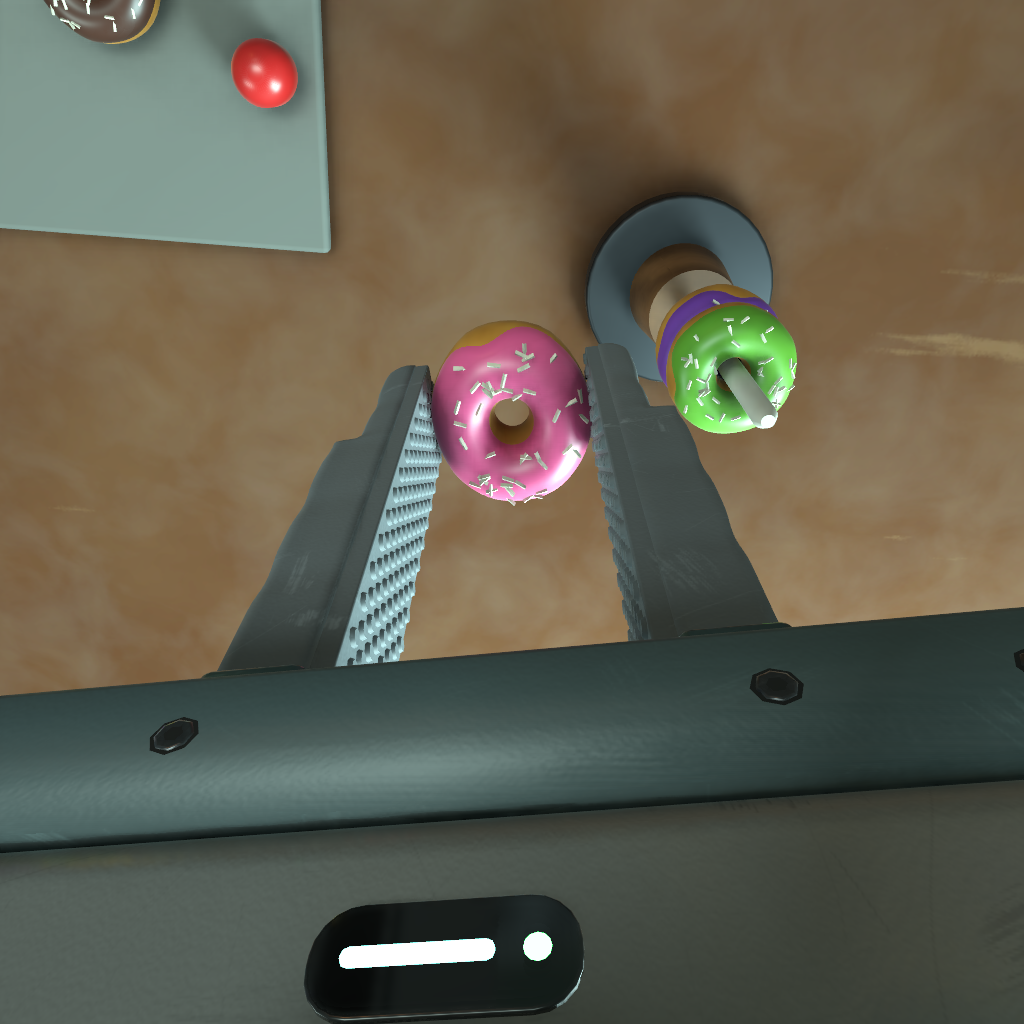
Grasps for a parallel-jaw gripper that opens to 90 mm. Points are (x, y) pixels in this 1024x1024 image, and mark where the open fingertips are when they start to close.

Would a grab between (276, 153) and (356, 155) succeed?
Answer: No

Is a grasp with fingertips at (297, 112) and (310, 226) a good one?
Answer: No

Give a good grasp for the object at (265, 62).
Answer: [[264, 5], [277, 132]]

